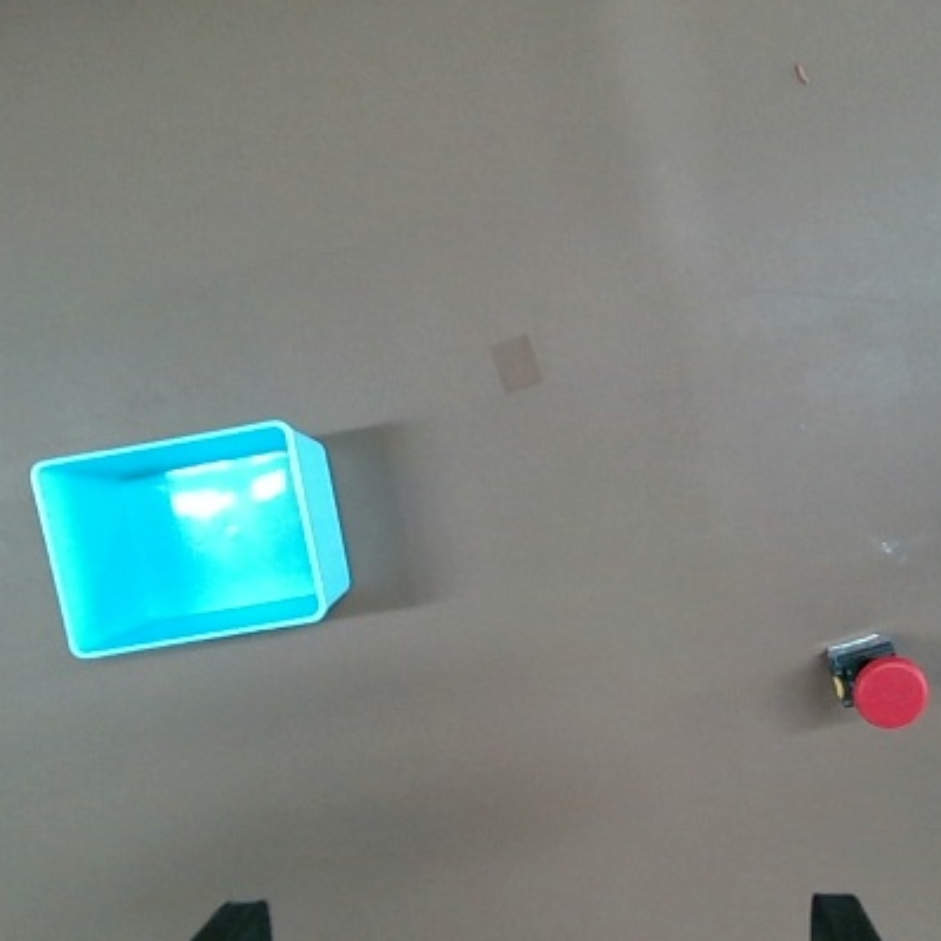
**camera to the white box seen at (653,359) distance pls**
I'd need a view that shows the white box, and this one doesn't.

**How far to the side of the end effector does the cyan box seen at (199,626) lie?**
Maybe 22.3 cm left.

